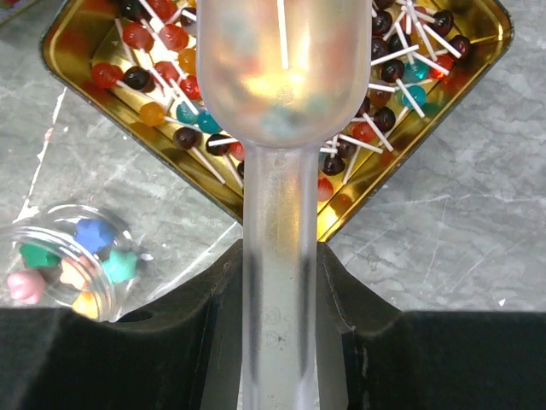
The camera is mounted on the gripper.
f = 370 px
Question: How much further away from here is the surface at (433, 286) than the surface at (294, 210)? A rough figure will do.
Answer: About 0.15 m further away.

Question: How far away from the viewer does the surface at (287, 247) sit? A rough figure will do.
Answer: That's 0.12 m.

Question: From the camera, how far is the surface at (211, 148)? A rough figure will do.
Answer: Its depth is about 0.23 m.

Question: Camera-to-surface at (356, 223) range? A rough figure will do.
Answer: Around 0.26 m.

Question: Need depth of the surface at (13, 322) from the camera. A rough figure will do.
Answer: About 0.03 m.

